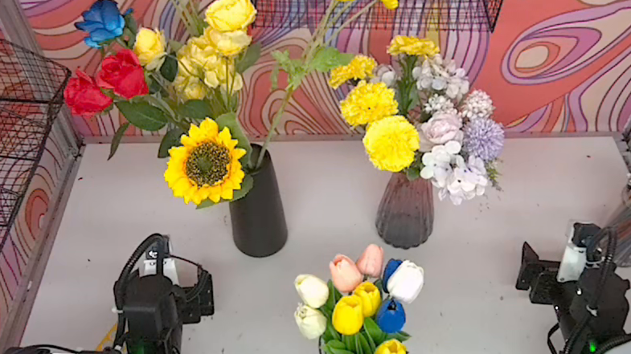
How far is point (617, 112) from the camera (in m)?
1.238
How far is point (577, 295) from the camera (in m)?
0.761
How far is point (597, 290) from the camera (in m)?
0.740
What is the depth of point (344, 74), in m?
0.845
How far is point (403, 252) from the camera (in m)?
1.047
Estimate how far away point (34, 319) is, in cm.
97.7
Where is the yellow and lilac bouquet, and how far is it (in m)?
(414, 107), 0.919 m
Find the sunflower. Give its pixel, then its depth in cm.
(206, 164), 66.9 cm
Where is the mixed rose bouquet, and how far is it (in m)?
(191, 61), 0.764 m
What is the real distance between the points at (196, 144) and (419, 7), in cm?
56.1
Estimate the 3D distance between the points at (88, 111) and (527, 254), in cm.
65.3
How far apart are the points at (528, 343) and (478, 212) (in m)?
0.270
